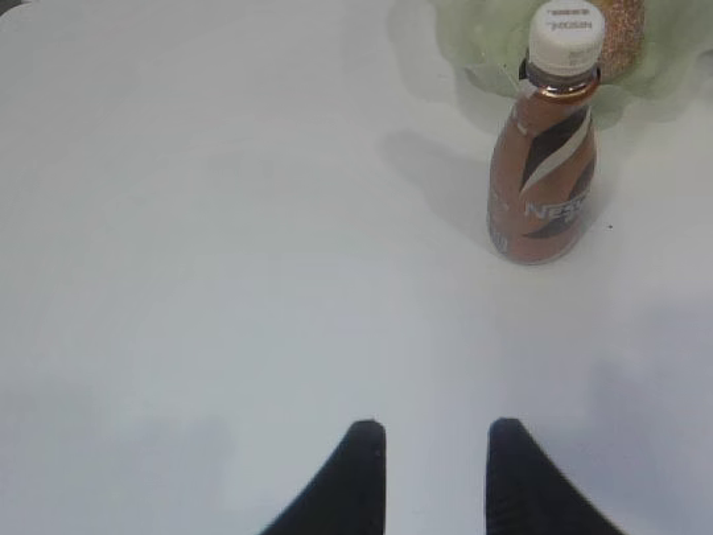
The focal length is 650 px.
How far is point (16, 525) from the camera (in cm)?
35.6
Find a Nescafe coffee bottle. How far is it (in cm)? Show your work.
Location: (544, 155)
Edge pixels: (508, 122), (594, 140)
Apparent size = sqrt((594 - 508)^2 + (140 - 122)^2) = 88 px
Actual size ≈ 4.6 cm
Depth = focal length * actual size / apparent size = 650 * 4.6 / 88 = 34.0 cm
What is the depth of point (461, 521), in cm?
34.5
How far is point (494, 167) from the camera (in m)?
0.366
